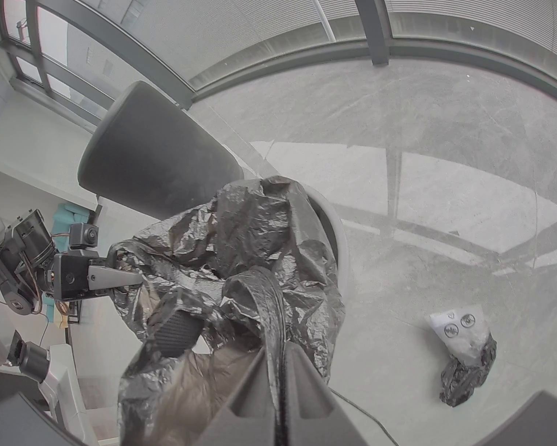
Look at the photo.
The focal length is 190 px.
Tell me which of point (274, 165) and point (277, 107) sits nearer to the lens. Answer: point (274, 165)
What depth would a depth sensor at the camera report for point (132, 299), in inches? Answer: ~6.0 in
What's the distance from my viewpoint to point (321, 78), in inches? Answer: ~25.1 in
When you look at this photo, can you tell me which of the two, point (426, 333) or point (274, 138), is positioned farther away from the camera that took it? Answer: point (274, 138)
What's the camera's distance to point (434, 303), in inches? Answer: ~11.2 in
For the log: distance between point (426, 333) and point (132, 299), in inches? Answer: ~18.7 in
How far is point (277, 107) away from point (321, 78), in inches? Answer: ~8.3 in
